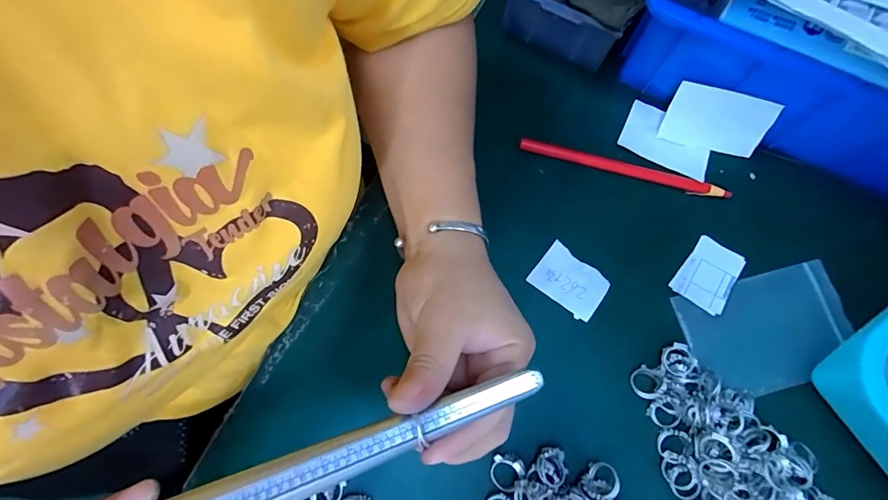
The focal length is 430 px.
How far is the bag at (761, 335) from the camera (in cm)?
31.0
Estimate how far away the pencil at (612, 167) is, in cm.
33.9
